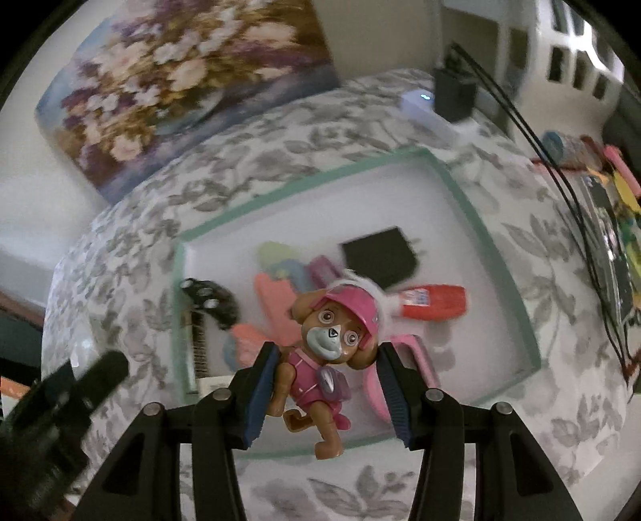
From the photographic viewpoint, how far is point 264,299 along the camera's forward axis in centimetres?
19.8

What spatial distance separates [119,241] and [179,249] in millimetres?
258

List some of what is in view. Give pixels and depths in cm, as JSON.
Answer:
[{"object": "black key fob", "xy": [212, 301], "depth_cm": 19.8}, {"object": "red bottle", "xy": [435, 301], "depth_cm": 16.5}, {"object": "black box", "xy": [381, 253], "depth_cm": 18.1}]

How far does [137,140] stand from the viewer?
32.9 centimetres

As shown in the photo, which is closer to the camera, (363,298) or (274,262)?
(363,298)

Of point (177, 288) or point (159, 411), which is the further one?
point (177, 288)

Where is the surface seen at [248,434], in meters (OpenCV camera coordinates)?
(-0.025, 0.050, 0.067)

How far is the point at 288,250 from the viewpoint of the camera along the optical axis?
0.223 m

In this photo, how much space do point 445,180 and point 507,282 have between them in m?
0.113

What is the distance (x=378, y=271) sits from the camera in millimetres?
175

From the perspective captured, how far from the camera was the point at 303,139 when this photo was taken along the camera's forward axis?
30.2 cm

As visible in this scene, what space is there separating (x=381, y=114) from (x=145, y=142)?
0.453m

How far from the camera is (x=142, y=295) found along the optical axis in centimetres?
27.5

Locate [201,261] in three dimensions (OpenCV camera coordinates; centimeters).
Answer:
(-14.3, -2.4, 26.0)

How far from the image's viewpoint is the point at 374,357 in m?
0.113

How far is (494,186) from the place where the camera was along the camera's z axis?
0.691 feet

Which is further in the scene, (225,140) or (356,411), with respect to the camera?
(225,140)

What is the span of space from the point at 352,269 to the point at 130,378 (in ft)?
1.033
